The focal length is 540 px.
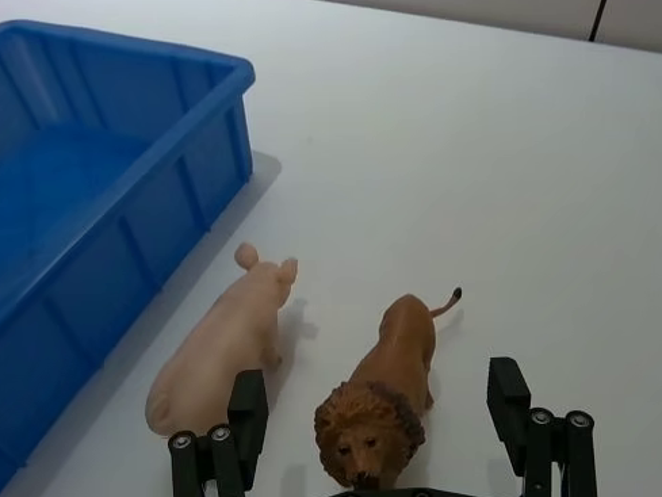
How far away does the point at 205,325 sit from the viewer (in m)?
0.211

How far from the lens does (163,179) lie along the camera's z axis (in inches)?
10.00

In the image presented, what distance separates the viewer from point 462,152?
1.152ft

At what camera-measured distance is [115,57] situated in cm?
32.4

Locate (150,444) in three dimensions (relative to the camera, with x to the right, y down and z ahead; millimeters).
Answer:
(-74, 82, 226)

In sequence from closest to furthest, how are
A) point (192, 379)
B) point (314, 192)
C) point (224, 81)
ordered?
point (192, 379)
point (224, 81)
point (314, 192)

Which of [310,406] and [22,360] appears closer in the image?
[22,360]

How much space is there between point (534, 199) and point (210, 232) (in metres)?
0.193

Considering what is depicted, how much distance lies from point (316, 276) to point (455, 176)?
118 mm

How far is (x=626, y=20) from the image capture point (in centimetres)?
43.2

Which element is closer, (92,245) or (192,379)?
(192,379)

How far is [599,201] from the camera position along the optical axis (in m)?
0.312

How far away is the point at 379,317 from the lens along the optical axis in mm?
264

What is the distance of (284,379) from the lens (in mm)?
244

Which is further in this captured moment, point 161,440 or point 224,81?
point 224,81

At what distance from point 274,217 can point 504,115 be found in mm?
187

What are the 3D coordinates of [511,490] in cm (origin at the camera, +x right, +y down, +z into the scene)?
(7.1, 9.5, 20.6)

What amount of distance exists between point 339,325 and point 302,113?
189 millimetres

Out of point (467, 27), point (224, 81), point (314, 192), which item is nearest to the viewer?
point (224, 81)

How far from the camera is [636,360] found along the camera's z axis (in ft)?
0.786

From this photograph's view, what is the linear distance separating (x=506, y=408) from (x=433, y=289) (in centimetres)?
12.3

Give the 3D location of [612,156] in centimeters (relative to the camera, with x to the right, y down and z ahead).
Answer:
(18.6, -6.1, 34.1)

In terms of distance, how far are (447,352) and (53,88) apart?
309 millimetres
